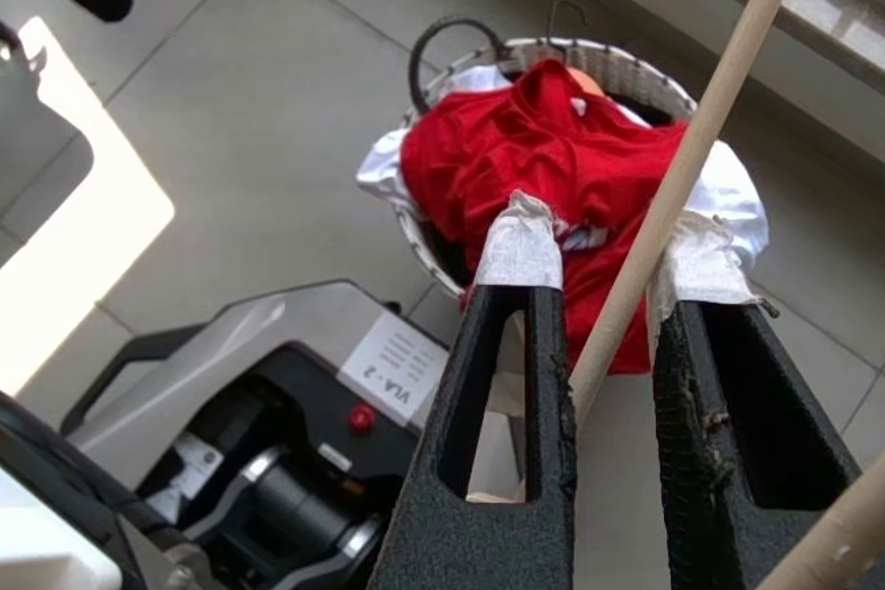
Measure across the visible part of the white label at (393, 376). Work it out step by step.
True size ~ 9.6 cm
Edge pixels: (374, 404), (423, 335)
Apparent size = sqrt((423 - 374)**2 + (404 - 335)**2) = 85 px
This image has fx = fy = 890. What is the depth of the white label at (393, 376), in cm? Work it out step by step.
Depth = focal length * true size / apparent size = 890 * 9.6 / 85 = 100.5 cm
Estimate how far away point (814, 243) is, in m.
1.29
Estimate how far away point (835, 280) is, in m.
1.28
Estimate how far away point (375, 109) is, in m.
1.36
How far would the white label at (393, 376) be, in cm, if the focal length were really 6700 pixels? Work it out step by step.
Depth = focal length * true size / apparent size = 6700 * 9.6 / 85 = 756.7 cm
